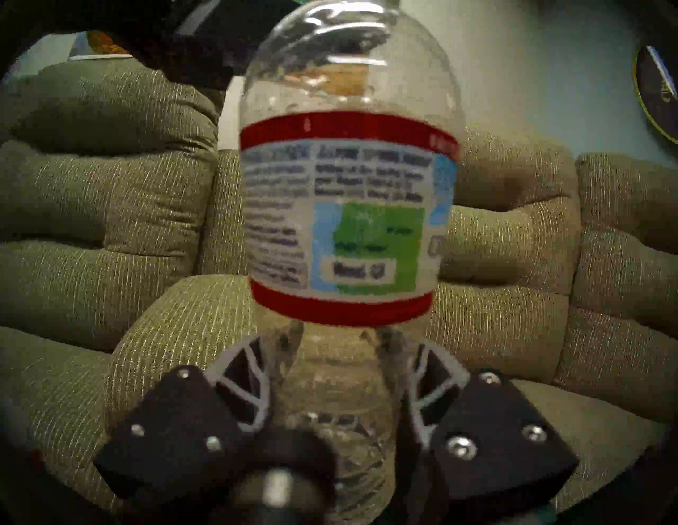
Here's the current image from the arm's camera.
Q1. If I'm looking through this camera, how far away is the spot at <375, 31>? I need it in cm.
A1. about 5.3cm

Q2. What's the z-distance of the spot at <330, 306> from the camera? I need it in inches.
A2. about 2.4in

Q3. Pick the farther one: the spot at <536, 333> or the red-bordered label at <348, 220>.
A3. the spot at <536, 333>

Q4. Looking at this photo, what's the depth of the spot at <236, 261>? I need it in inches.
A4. about 23.6in

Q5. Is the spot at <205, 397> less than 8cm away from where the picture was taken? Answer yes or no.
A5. yes

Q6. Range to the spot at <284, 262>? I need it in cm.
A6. about 6.1cm

